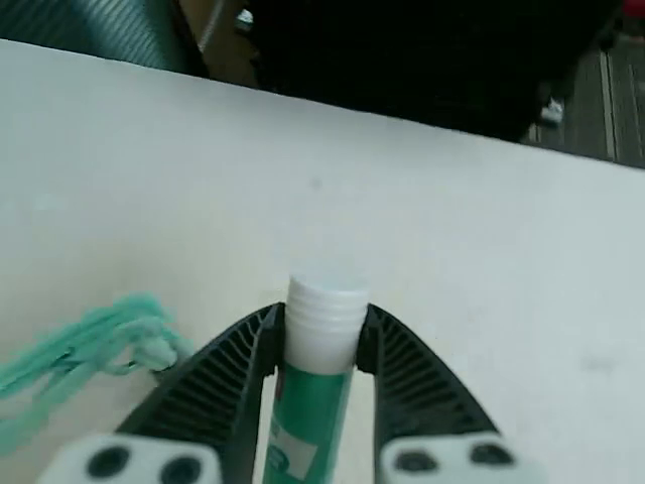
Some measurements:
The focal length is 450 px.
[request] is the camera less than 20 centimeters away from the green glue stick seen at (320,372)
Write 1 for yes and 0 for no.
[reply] 1
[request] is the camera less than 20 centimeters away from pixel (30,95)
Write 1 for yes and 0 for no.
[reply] 0
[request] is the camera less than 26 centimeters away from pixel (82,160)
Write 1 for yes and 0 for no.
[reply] 0
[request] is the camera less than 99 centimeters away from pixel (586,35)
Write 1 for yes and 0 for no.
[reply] 1
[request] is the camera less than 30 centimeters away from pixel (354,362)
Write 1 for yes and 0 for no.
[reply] 1
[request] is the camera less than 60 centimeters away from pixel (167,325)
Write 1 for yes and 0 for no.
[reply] 1
